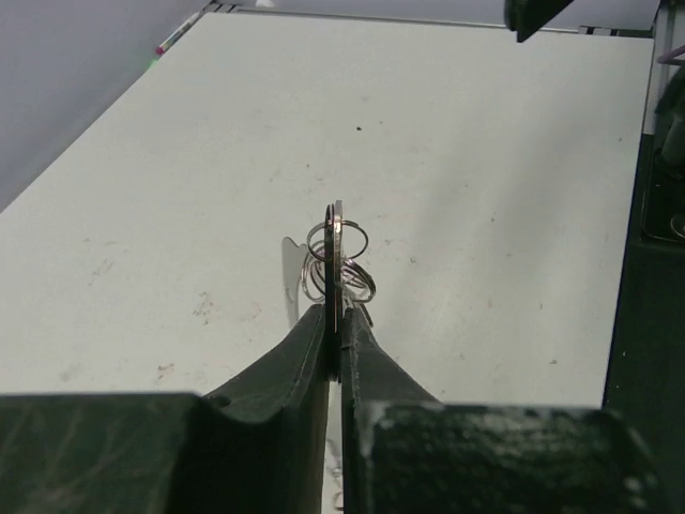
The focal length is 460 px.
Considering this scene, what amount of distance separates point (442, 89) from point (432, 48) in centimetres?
9.5

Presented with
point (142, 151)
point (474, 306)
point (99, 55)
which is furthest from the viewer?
point (99, 55)

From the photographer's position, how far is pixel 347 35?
698 millimetres

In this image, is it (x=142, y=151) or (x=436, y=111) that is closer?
(x=436, y=111)

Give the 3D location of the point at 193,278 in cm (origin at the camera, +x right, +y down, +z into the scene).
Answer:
(-15.1, 2.2, 47.4)

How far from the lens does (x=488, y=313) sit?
392mm

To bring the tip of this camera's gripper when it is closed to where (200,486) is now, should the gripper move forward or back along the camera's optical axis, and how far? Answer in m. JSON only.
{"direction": "back", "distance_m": 0.111}

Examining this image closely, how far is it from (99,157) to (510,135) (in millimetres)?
527

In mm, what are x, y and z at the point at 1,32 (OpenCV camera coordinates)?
(-423, -278, 583)

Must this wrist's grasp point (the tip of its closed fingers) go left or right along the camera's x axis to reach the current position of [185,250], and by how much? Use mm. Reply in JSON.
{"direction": "left", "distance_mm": 166}

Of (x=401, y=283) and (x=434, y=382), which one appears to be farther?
(x=401, y=283)

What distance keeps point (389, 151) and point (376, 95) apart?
109 mm

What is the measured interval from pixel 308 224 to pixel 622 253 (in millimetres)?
298

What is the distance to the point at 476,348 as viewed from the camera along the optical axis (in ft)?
1.232

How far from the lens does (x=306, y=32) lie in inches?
28.52

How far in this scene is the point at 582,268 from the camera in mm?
401

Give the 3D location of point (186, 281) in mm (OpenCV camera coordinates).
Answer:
(-158, 25, 473)

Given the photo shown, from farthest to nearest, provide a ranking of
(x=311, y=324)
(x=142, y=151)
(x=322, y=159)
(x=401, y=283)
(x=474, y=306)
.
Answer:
(x=142, y=151)
(x=322, y=159)
(x=401, y=283)
(x=474, y=306)
(x=311, y=324)

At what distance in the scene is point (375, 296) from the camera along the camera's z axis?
0.420 metres

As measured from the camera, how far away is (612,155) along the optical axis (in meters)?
0.472

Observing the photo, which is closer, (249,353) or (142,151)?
(249,353)

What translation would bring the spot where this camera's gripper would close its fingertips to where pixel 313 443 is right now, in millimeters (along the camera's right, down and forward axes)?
(-4, 18, -58)

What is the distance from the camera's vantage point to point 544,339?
370 mm

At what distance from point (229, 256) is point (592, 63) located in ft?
1.622

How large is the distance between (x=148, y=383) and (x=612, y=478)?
1.442 ft

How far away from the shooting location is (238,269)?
0.471 metres

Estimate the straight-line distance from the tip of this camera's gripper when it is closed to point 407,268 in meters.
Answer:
0.291
